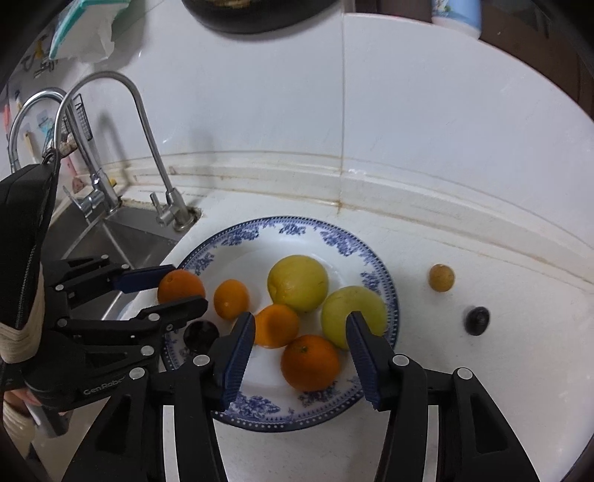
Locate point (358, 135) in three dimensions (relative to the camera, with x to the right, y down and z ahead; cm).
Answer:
(6.6, -13.9, 23.2)

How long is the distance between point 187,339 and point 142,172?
0.431 metres

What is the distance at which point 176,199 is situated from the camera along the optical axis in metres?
0.285

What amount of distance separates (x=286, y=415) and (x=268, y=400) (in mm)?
18

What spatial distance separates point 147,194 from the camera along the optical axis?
0.382 metres

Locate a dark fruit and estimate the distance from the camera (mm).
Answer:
[200, 335], 159 mm

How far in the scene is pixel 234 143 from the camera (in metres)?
0.295

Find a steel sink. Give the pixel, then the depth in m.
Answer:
(111, 237), 0.327 m

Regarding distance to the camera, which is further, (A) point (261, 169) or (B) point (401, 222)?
(A) point (261, 169)

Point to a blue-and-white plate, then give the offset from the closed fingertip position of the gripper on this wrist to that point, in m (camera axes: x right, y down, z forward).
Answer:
(259, 237), offset (-0.046, -0.056, 0.122)

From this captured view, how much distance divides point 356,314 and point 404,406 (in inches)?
2.26

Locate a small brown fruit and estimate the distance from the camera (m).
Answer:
(441, 277), 0.186 m

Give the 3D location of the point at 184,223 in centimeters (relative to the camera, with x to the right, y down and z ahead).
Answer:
(-17.5, -4.7, 31.1)

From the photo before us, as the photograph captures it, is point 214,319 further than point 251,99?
No

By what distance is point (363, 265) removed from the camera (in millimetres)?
214

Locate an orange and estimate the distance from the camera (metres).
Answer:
(181, 286), 0.152 metres

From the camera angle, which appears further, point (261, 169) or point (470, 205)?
point (261, 169)

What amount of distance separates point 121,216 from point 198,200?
209mm

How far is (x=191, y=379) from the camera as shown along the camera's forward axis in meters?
0.063

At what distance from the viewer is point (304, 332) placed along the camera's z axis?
17.7 cm

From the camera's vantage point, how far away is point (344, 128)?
9.14 inches

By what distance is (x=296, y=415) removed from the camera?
128 millimetres
